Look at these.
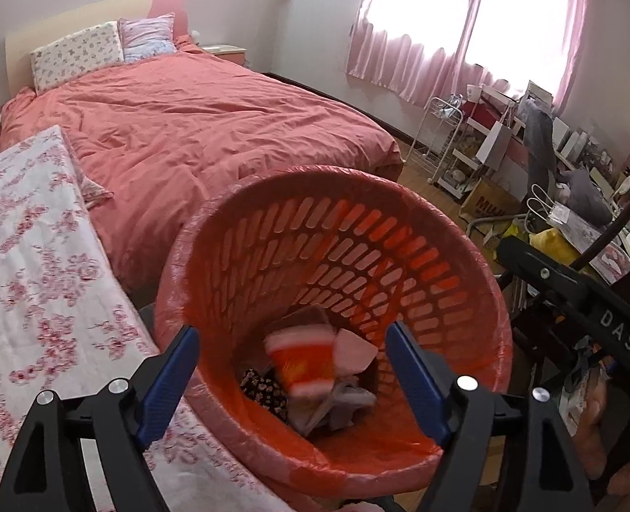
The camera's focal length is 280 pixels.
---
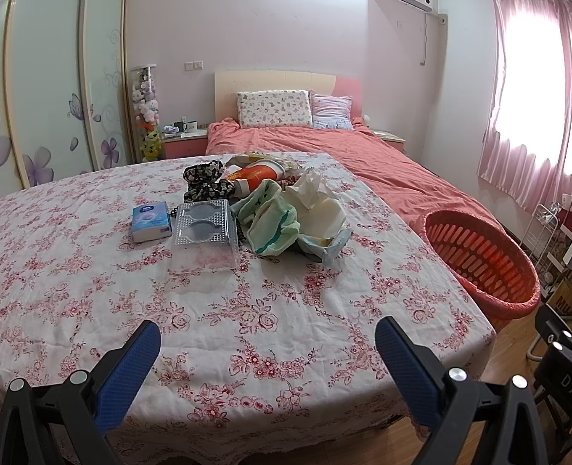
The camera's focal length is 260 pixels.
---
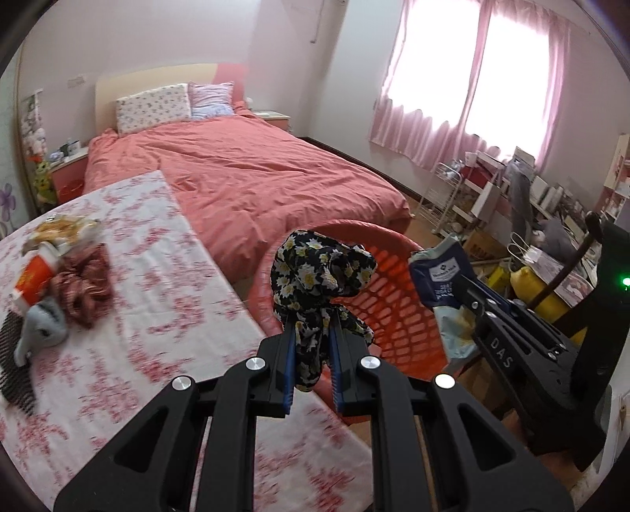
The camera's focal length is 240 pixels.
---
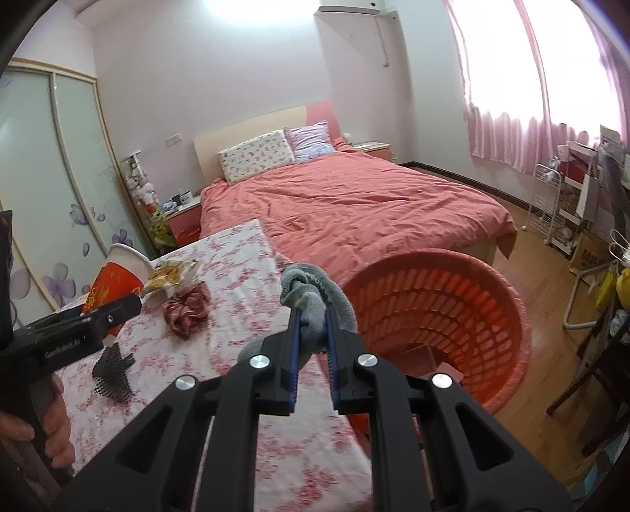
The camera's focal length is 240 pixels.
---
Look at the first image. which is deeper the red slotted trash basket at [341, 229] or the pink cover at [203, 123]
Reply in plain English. the pink cover
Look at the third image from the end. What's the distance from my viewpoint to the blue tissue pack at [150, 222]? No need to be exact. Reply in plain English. Maybe 0.30 m.
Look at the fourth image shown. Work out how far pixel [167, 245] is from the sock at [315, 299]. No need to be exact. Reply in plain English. About 2.59 m.
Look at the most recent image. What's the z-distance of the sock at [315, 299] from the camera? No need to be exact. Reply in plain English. 0.12 m.
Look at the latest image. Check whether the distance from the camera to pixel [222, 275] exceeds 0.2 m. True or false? true
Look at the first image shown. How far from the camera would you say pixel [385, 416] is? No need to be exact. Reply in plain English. Its depth is about 0.28 m.
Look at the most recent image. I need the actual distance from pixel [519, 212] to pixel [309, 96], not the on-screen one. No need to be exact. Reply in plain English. I get 2.42 m.
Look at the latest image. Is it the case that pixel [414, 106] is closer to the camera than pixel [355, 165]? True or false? false
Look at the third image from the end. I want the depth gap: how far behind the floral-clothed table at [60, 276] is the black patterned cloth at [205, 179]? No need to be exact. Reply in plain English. About 0.13 m further away.
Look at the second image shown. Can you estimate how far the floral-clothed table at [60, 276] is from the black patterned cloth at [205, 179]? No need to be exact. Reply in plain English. My estimate is 0.24 m.
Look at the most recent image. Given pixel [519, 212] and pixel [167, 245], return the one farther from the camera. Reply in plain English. Pixel [167, 245] sits farther back.
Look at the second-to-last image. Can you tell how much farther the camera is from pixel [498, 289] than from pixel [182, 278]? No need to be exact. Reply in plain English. Around 1.08 m deeper.
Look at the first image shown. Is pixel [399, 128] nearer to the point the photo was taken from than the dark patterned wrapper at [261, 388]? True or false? false
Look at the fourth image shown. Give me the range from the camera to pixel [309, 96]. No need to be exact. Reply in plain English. It's 2.19 m away.
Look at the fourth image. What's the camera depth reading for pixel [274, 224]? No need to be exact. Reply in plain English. I'd say 1.09 m.
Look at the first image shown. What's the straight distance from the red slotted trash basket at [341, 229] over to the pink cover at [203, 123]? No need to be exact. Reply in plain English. Looks like 0.75 m.
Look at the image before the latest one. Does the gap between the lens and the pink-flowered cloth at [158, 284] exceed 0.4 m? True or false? false
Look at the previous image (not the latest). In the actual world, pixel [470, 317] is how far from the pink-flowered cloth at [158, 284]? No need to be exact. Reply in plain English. approx 0.29 m
